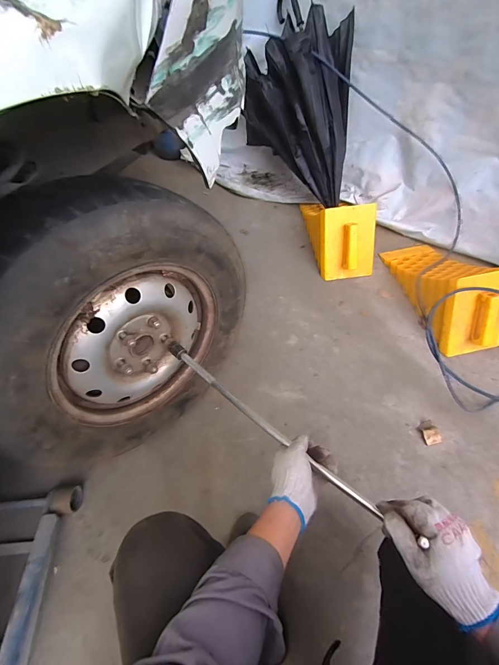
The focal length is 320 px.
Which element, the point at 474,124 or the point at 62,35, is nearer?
the point at 62,35

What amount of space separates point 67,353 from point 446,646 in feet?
2.376

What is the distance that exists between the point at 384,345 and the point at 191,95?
0.828 metres

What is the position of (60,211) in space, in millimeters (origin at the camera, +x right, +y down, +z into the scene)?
(-263, -169, 438)

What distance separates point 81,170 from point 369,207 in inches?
33.63

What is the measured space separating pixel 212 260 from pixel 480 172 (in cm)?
107.4

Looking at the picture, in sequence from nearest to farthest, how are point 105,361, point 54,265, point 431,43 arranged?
1. point 54,265
2. point 105,361
3. point 431,43

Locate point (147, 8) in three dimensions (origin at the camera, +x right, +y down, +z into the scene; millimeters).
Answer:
(-132, -419, 406)

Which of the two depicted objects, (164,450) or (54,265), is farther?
(164,450)

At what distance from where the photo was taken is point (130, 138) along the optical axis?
761 millimetres

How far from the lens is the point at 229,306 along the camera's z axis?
2.565 feet

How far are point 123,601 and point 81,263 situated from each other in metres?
0.426

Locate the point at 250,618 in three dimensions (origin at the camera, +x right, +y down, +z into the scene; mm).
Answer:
(1, 293, 323)

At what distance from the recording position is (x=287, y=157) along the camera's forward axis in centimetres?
118.9

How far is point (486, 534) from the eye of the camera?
745 mm

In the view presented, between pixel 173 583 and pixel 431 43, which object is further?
pixel 431 43

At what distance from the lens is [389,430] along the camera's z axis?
0.865 metres

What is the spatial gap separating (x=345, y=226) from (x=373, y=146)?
0.477 metres

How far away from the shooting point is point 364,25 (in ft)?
3.470

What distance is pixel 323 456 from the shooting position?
0.510 metres

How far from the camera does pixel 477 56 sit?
37.32 inches

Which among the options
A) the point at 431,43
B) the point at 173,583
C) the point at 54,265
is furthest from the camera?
the point at 431,43

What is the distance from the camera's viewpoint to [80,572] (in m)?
0.720
